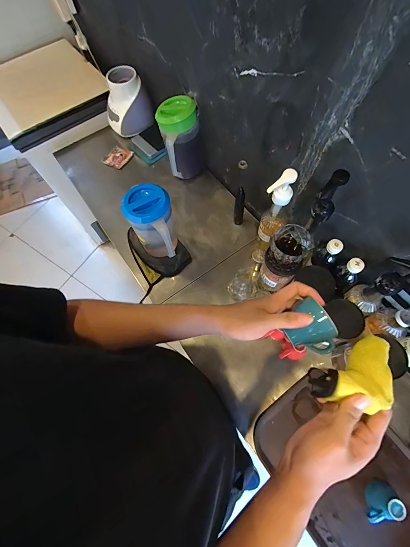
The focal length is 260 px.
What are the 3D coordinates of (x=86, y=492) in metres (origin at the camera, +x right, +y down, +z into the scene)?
(-0.095, 0.177, 0.210)

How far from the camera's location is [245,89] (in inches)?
23.90

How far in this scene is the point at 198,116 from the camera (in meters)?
0.814

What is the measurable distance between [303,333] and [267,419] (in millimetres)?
426

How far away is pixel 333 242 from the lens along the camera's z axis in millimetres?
608

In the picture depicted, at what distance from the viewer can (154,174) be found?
1047 millimetres

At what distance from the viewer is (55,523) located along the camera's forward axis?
7.77 inches

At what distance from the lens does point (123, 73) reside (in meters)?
0.963

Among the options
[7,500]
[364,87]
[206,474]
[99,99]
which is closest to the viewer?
[7,500]

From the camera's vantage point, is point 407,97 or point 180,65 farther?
point 180,65

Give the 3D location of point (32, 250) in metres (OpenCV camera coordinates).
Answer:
(-1.221, -0.164, 1.838)

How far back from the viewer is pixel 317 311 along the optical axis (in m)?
0.363

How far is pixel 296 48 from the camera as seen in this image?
0.455m

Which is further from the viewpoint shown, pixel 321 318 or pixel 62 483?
pixel 321 318

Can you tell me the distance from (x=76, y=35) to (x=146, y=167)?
2.514 feet

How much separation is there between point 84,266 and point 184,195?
103.4 cm

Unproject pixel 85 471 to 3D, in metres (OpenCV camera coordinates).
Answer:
(-0.099, 0.164, 0.215)

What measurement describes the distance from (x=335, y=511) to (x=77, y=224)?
1.910m

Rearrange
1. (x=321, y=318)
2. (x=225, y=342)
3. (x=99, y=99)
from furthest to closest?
(x=99, y=99), (x=225, y=342), (x=321, y=318)

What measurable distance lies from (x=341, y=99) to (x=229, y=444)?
0.573 meters

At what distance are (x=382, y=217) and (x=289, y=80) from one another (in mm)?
319

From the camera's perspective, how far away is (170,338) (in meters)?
0.402
